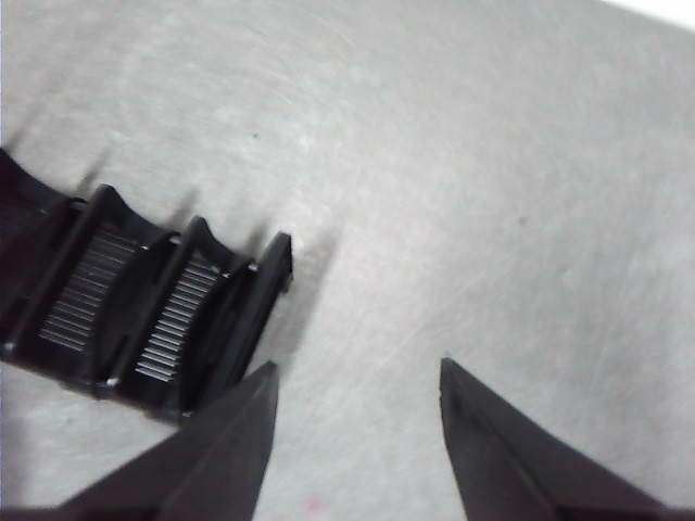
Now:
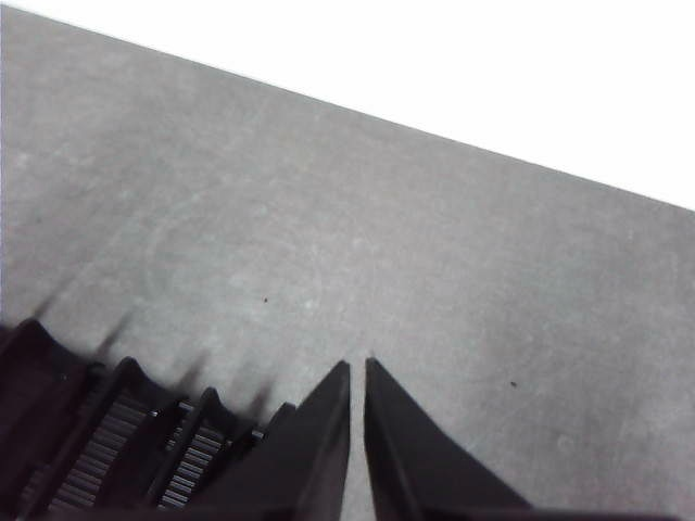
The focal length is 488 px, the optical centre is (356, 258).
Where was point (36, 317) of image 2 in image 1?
[8, 152]
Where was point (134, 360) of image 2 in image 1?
[112, 187]
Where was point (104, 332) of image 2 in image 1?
[83, 168]
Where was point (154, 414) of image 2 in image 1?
[144, 248]
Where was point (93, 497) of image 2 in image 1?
[87, 329]
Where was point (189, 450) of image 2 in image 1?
[181, 284]
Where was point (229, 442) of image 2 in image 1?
[225, 275]
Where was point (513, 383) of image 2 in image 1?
[521, 220]
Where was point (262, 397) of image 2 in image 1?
[258, 234]
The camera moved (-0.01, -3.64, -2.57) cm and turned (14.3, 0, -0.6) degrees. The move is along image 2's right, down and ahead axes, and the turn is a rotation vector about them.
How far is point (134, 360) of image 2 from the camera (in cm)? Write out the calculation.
Match in image 1: (112, 187)
Lens distortion: small
Corrected for the turn = (112, 187) rotated by (-14.3, 0, 0.6) degrees = (113, 307)
Parallax in y = 307 - 360 = -53 px
Pixels from centre = 307 - 258 = 49 px
Depth = (focal length * move down - pixels from centre * move ahead) / parallax = (488 * (-3.64) - 49 * (-2.57)) / (-53) = (-1776.32 - (-125.93)) / (-53) = -1650.39 / (-53) = 31.1 cm
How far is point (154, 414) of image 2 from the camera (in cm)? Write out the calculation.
Match in image 1: (144, 248)
Lens distortion: small
Corrected for the turn = (144, 248) rotated by (-14.3, 0, 0.6) degrees = (138, 369)
Parallax in y = 369 - 414 = -45 px
Pixels from centre = 369 - 258 = 111 px
Depth = (focal length * move down - pixels from centre * move ahead) / parallax = (488 * (-3.64) - 111 * (-2.57)) / (-45) = (-1776.32 - (-285.27)) / (-45) = -1491.05 / (-45) = 33.1 cm
